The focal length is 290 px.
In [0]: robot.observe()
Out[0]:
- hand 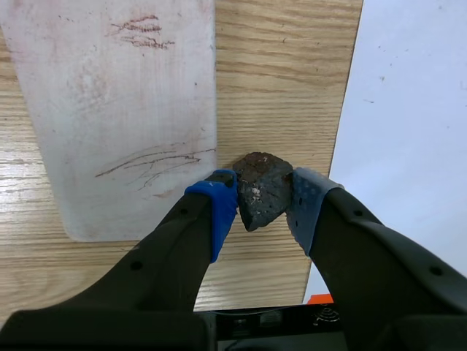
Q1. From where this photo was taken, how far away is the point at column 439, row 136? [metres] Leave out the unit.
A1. 0.124

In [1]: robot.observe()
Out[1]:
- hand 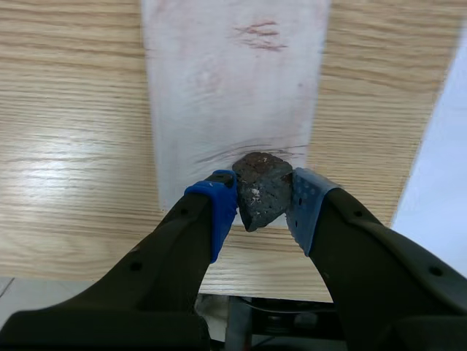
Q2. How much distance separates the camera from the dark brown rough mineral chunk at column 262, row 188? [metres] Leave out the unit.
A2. 0.125

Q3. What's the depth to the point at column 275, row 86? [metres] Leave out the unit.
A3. 0.099

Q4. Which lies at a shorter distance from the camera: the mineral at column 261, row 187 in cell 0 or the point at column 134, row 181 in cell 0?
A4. point at column 134, row 181 in cell 0

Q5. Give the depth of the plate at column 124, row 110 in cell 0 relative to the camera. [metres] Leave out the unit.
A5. 0.092

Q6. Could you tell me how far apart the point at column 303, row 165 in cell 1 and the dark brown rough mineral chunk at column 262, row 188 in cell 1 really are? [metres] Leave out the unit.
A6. 0.021

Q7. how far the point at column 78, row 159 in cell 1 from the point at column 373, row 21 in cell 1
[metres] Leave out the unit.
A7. 0.133

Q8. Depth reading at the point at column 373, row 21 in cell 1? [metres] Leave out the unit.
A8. 0.100

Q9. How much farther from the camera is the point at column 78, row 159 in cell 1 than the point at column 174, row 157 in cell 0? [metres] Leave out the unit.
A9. 0.030

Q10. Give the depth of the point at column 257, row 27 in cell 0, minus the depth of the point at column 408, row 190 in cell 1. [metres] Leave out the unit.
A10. -0.032

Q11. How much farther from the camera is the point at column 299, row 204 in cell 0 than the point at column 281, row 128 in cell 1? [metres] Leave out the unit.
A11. 0.021

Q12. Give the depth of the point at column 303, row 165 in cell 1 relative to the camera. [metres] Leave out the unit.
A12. 0.127

